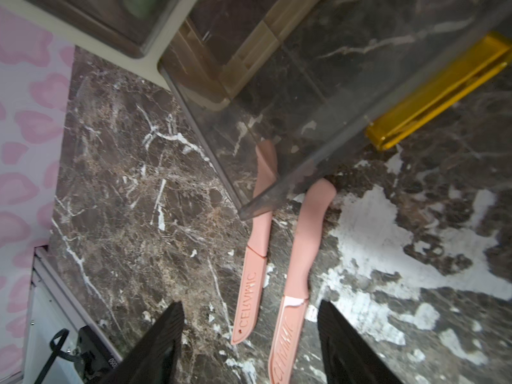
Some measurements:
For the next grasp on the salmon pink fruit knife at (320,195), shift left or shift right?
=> right
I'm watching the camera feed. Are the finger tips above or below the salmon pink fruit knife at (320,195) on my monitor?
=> below
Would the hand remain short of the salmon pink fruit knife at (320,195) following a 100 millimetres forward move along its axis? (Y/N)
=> N
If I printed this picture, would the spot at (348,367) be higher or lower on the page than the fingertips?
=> lower
